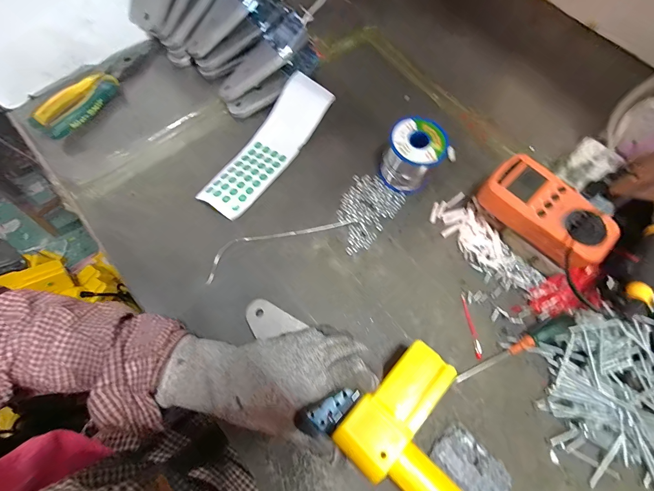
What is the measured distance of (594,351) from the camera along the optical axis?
0.33 metres

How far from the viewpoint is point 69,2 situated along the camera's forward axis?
1.209 ft

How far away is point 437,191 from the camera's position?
39.6 cm

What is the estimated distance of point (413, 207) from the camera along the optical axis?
0.39m

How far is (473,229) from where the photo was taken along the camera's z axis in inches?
14.52

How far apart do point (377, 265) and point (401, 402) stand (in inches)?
5.81

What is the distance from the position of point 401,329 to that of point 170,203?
0.31 metres

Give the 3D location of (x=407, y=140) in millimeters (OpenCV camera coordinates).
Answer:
(90, -117, 348)

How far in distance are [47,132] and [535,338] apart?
0.61 metres

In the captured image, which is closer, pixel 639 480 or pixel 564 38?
pixel 639 480

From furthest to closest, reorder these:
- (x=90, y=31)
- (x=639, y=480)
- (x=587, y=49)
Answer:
(x=587, y=49) > (x=90, y=31) > (x=639, y=480)

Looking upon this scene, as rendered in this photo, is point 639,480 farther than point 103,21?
No

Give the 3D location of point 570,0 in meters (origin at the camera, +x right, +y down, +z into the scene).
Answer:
(0.400, -0.402, 0.513)

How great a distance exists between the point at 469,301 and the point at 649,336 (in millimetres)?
180

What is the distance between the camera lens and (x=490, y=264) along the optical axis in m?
0.36

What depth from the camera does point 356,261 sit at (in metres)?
0.36

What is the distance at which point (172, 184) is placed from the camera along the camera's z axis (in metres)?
0.38

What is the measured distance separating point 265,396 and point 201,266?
166 millimetres

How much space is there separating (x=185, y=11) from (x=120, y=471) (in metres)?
0.52

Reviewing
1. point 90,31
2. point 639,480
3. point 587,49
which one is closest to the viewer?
point 639,480

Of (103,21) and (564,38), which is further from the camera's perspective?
(564,38)

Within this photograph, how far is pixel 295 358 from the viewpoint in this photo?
0.850 ft

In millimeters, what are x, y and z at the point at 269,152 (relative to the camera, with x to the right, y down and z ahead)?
(-74, -120, 405)
